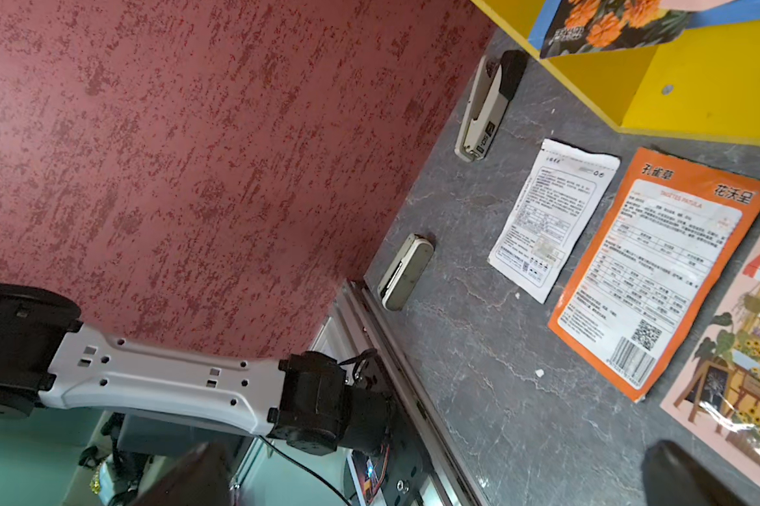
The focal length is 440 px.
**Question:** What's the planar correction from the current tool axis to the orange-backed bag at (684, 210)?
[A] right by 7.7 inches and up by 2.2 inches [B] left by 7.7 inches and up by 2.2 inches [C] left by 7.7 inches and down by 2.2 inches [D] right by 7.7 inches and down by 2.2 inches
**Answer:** D

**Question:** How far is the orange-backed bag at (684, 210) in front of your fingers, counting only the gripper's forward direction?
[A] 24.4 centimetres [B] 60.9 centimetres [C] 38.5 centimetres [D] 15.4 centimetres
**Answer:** A

